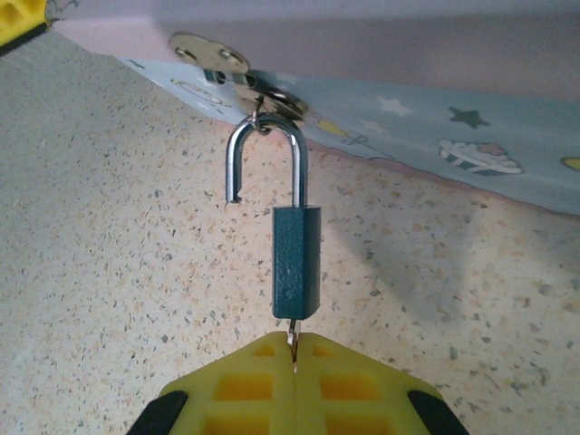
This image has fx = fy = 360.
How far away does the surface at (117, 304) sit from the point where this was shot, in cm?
Its depth is about 18.2 cm.

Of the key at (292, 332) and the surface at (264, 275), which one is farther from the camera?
Probably the surface at (264, 275).

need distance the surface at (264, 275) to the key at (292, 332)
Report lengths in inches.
roughly 2.0 in

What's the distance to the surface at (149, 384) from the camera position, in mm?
Estimated at 153 mm.

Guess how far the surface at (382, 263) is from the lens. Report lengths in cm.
The surface at (382, 263) sits about 10.8 cm away.

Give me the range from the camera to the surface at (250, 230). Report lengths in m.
It's about 0.142 m away.

